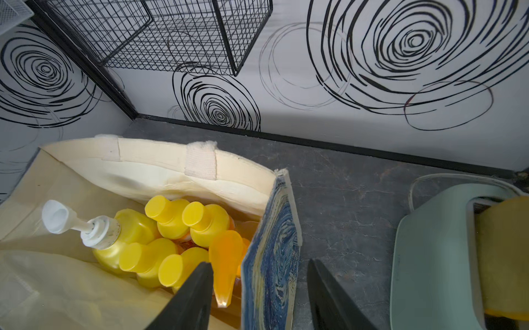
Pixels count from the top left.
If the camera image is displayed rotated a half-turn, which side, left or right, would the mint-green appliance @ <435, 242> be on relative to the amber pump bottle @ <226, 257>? left
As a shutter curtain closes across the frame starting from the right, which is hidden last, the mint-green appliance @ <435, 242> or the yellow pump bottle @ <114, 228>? the yellow pump bottle
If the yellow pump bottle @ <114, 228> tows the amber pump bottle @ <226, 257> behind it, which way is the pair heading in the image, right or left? left
